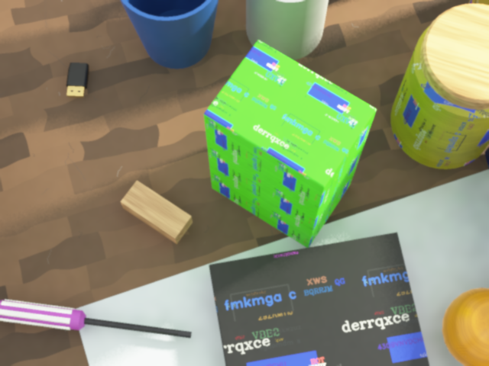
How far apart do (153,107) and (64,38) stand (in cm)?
10.4

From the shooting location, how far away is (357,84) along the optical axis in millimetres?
763

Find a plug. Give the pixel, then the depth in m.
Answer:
(77, 79), 0.756 m

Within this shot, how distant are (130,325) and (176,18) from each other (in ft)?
0.780

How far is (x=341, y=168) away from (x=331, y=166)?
2.6 centimetres

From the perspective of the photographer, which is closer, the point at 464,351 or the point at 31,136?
the point at 464,351

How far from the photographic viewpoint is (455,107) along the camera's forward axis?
0.628m

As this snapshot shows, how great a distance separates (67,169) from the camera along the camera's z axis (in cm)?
73.8

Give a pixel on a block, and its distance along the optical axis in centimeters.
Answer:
[157, 212], 70.7 centimeters

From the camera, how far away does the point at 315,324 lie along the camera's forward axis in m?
0.672

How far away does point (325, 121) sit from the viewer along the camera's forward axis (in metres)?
0.581

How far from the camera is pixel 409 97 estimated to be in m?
0.671

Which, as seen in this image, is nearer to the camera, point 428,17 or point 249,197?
point 249,197

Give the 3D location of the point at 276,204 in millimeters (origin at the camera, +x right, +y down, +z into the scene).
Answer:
(24, 16, 662)

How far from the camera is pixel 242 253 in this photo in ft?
2.340

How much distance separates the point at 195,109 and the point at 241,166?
0.139 m

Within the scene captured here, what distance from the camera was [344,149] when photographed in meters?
0.575

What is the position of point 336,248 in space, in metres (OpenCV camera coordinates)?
(0.072, 0.051, 0.691)
